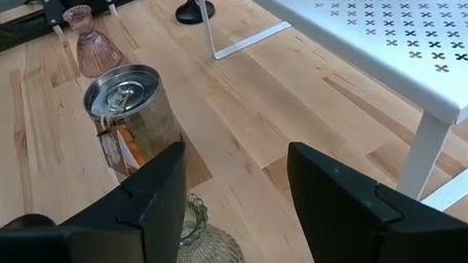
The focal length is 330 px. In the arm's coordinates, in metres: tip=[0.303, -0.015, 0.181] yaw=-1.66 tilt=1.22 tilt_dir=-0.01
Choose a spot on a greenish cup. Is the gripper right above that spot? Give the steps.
Greenish cup: pixel (207, 246)
Going straight down, the gripper lands: below the image
Offset right in the image ≈ -0.045 m
Offset up in the image ≈ 0.037 m
Image right, in the arm's axes = (cos(yaw), sin(yaw)) = (cos(-1.66), sin(-1.66)) = (-0.089, -0.996)
Image up, in the arm's axes = (-sin(yaw), cos(yaw)) = (0.996, -0.089)
Move = offset right · image right + offset up · image up = -0.045 · (-0.089, -0.996) + 0.037 · (0.996, -0.089) = (0.041, 0.042) m
New position = tip + move = (0.303, -0.015) + (0.041, 0.042) = (0.344, 0.027) m
Distance to move = √(0.041² + 0.042²) = 0.059 m
Lined up (within 0.02 m)? 0.059 ≥ 0.02, so no
